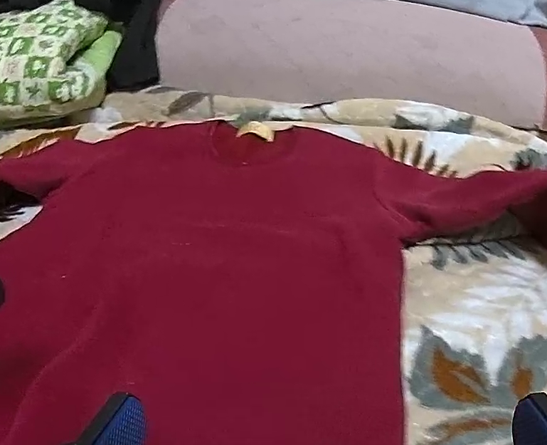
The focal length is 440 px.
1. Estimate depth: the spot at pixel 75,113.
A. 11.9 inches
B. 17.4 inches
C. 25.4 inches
C
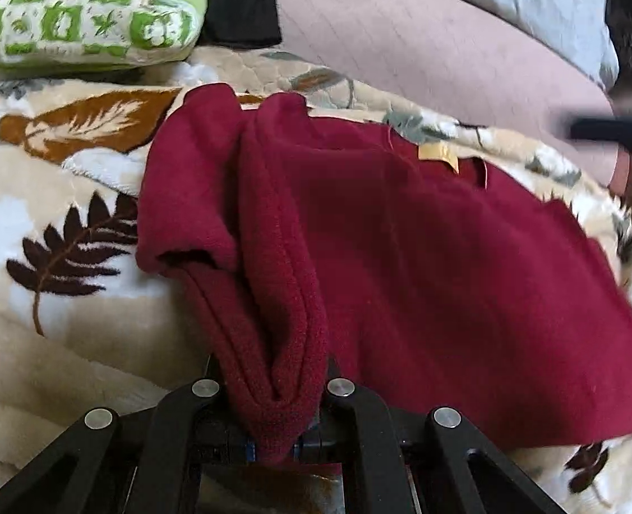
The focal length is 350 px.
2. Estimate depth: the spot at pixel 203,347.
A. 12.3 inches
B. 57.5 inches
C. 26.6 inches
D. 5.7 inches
D
